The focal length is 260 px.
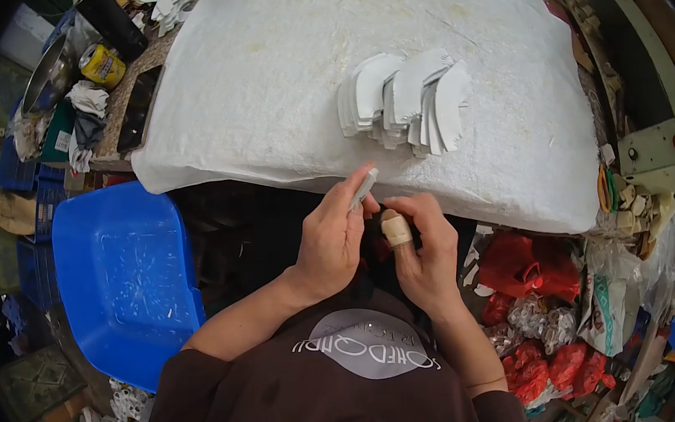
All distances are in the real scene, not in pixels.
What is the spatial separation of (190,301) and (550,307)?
1385 millimetres

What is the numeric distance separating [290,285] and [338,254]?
0.215 feet

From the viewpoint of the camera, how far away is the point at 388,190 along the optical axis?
33.6cm

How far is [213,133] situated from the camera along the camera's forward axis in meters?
0.323

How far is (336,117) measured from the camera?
0.327 metres

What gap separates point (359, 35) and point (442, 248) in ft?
1.159

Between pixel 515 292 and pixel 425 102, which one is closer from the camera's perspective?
pixel 425 102

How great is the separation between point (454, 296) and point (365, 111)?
8.35 inches

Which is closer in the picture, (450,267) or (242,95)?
(450,267)

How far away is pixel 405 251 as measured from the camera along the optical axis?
0.211m

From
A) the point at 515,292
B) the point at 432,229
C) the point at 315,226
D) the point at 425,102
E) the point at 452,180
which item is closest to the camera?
the point at 432,229

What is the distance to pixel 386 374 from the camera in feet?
0.649

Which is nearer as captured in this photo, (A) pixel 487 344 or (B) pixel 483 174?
(A) pixel 487 344

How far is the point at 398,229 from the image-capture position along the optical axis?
21.4 cm

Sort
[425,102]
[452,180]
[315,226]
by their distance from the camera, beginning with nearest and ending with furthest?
[315,226] → [425,102] → [452,180]

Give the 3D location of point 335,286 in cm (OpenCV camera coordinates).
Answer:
(-0.2, 7.0, 23.1)

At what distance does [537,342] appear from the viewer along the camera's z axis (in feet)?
2.517

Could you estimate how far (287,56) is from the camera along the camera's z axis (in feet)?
1.102

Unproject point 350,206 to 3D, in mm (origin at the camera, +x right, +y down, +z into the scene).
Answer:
(12, -4, 224)

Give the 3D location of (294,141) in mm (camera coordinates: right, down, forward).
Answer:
(-58, -92, 324)

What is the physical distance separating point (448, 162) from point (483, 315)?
3.495 feet

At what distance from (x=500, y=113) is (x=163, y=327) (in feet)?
3.107

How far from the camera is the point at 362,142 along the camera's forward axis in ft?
1.072
